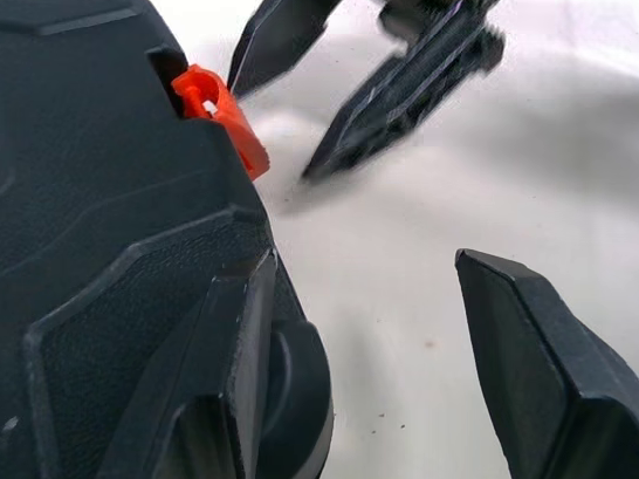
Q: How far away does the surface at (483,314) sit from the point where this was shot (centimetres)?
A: around 8.9 cm
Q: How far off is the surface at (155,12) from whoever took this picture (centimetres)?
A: around 17.2 cm
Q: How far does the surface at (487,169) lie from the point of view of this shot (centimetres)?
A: around 21.4 cm
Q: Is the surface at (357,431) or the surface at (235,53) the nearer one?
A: the surface at (357,431)
